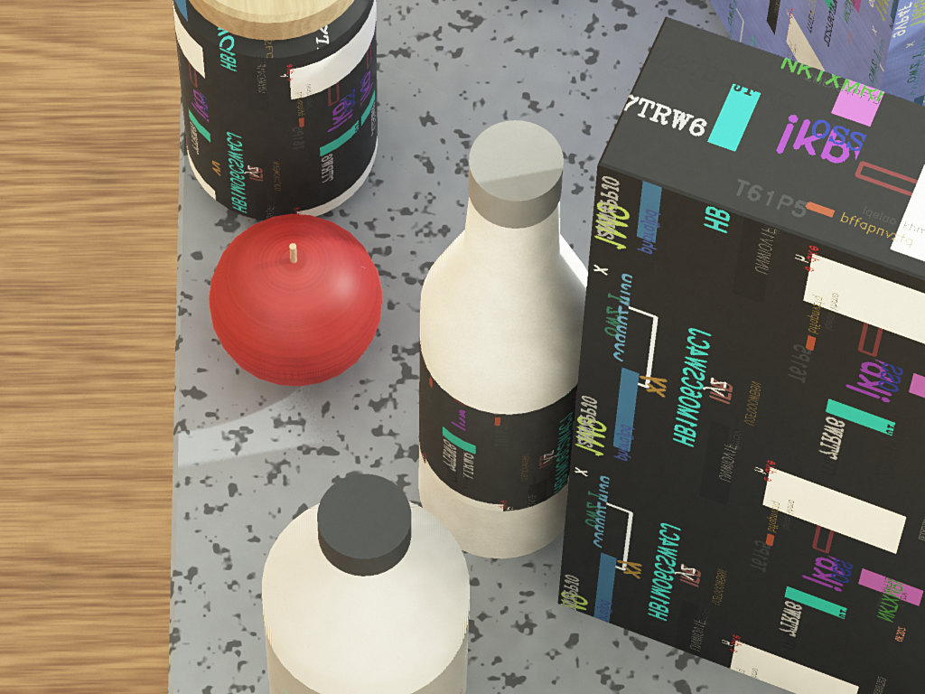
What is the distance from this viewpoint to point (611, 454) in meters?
1.201

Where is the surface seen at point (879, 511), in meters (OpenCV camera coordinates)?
(0.134, 0.053, 1.160)

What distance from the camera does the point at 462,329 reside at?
3.932 feet

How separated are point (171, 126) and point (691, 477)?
126.2cm

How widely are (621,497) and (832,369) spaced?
0.149 metres

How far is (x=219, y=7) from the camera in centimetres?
127.5

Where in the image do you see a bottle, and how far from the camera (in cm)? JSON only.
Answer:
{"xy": [502, 353], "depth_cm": 119.8}

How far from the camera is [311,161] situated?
135.4 cm

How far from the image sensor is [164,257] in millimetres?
2362

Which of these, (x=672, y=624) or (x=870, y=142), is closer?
(x=870, y=142)

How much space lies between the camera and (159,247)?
2.365 meters

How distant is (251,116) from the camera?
52.09 inches

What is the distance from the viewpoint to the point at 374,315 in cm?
133.4

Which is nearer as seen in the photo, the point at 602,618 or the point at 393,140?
the point at 602,618

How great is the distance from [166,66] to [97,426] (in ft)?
0.907

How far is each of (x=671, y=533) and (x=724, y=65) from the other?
22.3 centimetres

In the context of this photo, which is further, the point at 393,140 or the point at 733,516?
the point at 393,140

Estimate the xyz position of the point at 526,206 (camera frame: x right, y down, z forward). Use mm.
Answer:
(20, -44, 1136)
